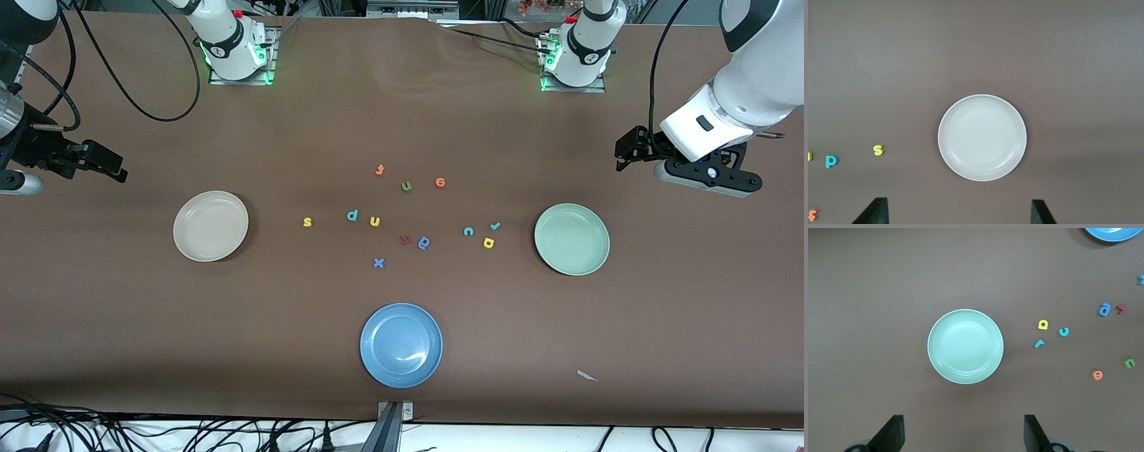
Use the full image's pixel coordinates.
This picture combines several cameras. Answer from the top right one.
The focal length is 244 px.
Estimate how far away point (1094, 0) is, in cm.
51.5
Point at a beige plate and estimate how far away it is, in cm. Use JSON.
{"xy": [982, 138], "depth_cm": 56.1}
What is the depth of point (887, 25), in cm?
54.1
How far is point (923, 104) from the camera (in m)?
0.561
